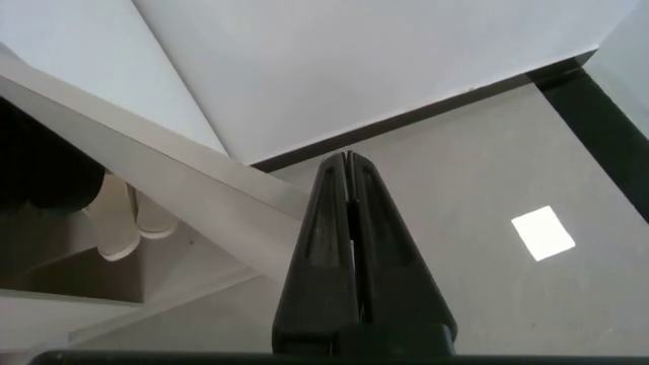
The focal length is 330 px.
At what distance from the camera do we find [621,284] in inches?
35.83

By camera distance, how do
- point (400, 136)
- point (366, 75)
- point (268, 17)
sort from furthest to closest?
1. point (400, 136)
2. point (366, 75)
3. point (268, 17)

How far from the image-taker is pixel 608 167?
1052 millimetres

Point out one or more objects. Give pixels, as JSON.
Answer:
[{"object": "door", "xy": [151, 151]}]

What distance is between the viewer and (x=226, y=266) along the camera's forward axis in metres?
0.853

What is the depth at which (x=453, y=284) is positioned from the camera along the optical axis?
3.072 feet

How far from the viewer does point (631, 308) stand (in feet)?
2.917

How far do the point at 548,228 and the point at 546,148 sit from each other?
0.885 ft

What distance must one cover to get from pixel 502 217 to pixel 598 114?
1.729 ft

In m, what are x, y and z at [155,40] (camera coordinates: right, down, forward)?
(-0.274, -0.230, 0.541)

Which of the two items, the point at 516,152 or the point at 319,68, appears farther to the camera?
the point at 516,152

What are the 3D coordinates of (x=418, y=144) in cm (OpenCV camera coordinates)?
(31.5, -11.9, 109.7)

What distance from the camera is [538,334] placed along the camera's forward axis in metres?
0.876

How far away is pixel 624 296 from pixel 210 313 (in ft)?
3.768

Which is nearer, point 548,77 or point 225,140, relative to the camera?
point 225,140

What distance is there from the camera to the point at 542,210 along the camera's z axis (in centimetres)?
98.8

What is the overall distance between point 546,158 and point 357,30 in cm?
78.1

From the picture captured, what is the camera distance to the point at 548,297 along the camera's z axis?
35.69 inches
